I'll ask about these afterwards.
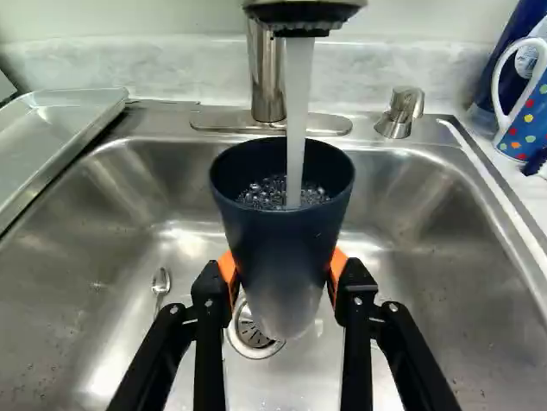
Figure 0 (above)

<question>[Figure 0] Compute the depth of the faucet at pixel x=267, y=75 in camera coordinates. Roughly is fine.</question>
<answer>That's 0.25 meters.</answer>
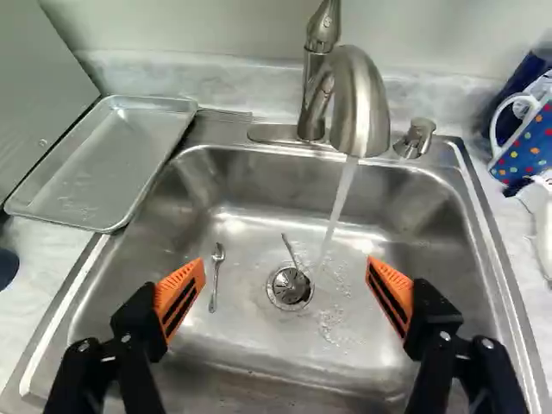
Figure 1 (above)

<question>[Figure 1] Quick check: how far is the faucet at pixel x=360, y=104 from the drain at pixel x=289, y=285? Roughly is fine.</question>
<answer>Around 0.41 meters.</answer>
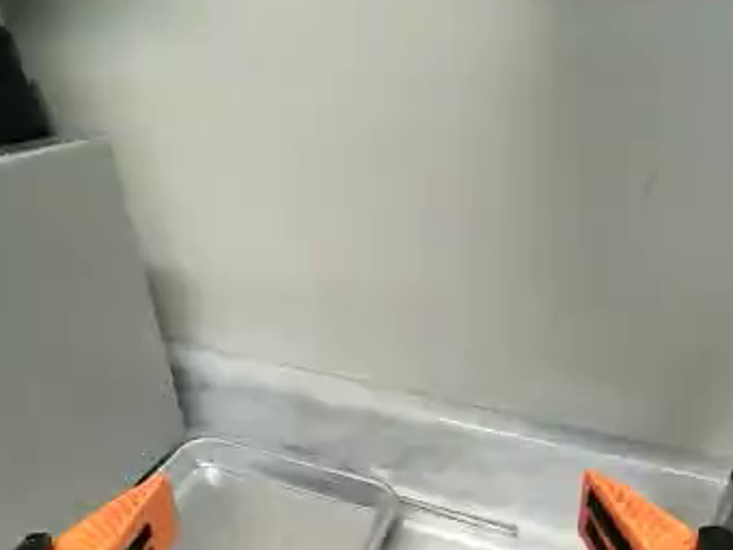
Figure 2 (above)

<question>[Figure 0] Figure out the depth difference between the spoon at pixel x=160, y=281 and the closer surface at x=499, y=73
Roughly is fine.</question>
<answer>I'd say 0.14 meters.</answer>
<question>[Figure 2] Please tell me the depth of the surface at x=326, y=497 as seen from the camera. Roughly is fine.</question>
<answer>0.47 meters from the camera.</answer>
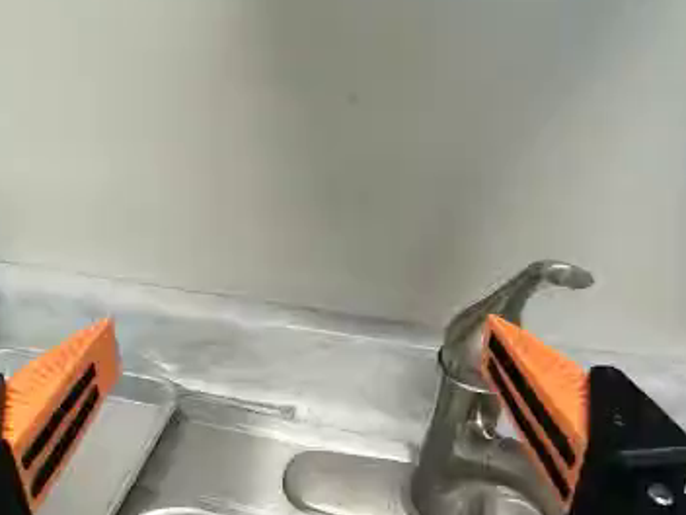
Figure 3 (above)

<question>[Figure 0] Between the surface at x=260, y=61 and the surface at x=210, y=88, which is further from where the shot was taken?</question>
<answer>the surface at x=210, y=88</answer>
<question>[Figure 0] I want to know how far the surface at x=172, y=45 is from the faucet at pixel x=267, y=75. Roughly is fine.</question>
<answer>I'd say 0.20 meters.</answer>
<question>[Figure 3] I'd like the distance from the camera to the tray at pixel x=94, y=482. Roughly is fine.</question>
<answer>0.39 meters from the camera.</answer>
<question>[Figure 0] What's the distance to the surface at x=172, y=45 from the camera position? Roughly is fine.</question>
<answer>Somewhere near 0.34 meters.</answer>
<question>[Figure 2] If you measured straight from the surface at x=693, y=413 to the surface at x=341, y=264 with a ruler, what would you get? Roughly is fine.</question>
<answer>Best guess: 0.31 meters.</answer>
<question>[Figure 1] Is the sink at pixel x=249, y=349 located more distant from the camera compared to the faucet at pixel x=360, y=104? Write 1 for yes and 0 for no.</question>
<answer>1</answer>
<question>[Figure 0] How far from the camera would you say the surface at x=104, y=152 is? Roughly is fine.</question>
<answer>Around 0.32 meters.</answer>
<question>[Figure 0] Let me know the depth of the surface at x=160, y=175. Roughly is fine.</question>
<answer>About 0.37 meters from the camera.</answer>
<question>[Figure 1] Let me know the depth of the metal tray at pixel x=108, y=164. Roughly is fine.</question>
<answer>Somewhere near 0.39 meters.</answer>
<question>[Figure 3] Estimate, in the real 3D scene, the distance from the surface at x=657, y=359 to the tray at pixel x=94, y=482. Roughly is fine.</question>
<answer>About 0.49 meters, straight-line.</answer>
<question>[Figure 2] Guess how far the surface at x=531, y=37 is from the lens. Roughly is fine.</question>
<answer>It's about 0.35 meters away.</answer>
